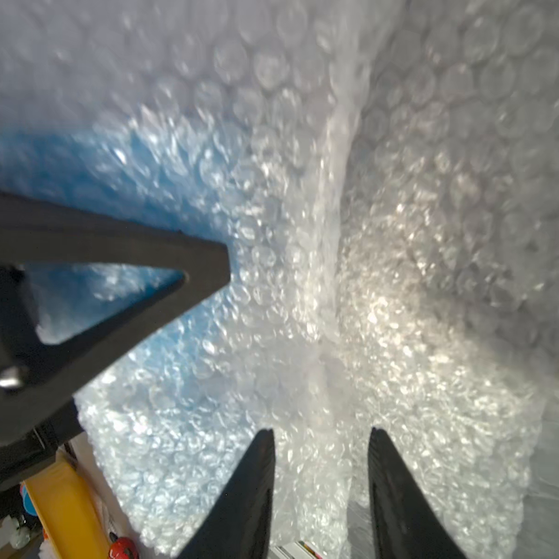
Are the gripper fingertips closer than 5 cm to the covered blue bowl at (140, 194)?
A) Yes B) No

B) No

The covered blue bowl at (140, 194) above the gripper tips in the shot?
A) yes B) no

A) yes

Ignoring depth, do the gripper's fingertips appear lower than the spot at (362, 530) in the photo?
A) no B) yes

A) no

